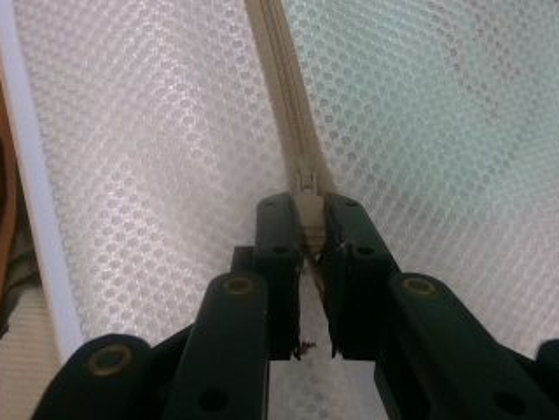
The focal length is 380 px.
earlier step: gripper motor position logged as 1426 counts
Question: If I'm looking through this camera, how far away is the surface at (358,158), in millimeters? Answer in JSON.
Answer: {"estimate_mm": 140}

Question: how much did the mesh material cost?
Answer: can't tell from the photo

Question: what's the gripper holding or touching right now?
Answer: it's gripping the end of a tan zipper.

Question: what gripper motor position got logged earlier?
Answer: 1426 counts

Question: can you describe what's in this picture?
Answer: two dark gripper fingers are closed around the end of a tan zipper lying on white mesh material, with a pale greenish tint on part of the mesh.

